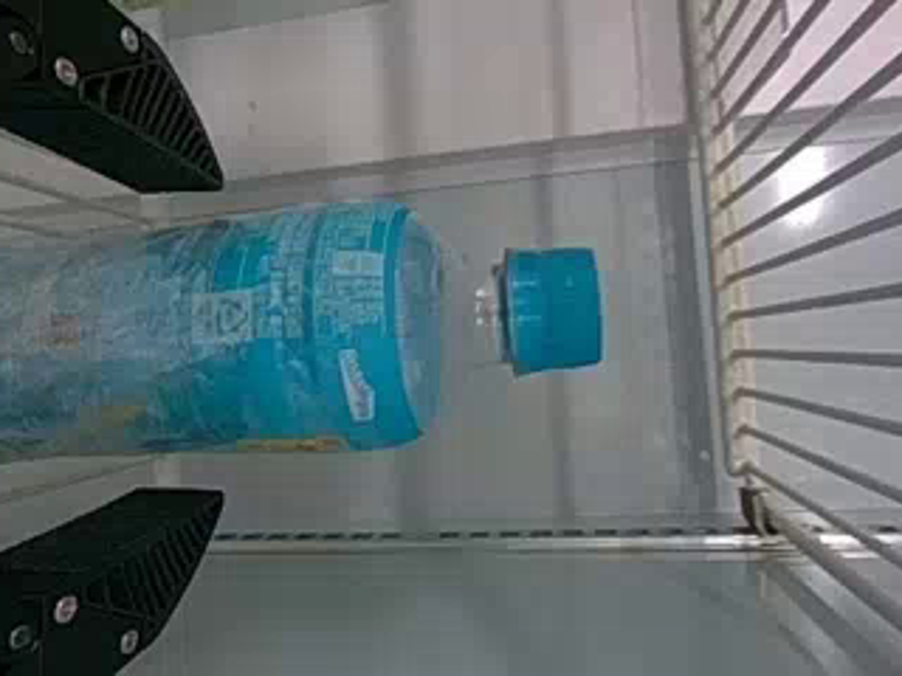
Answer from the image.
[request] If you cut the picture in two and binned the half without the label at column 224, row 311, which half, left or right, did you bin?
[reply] right
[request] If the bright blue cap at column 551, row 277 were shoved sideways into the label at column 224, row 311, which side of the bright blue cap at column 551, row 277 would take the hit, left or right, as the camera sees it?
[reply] left
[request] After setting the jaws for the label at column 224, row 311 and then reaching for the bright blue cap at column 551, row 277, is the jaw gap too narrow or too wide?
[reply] too narrow
